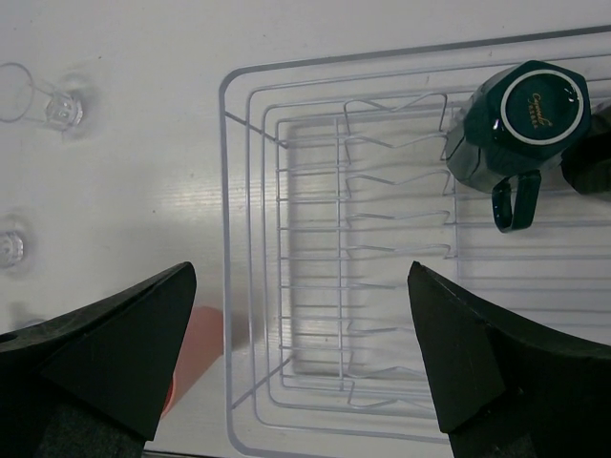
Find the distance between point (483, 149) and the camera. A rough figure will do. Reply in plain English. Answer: Estimated at 26 centimetres.
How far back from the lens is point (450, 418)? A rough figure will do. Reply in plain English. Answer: 10 centimetres.
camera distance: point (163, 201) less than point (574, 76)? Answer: no
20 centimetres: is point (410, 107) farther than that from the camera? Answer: yes
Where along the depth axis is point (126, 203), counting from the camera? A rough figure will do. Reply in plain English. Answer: I'd say 45 centimetres.
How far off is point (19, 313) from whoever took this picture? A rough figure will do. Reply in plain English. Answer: Depth: 48 centimetres.
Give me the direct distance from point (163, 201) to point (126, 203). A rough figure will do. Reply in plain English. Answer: Best guess: 5 centimetres.
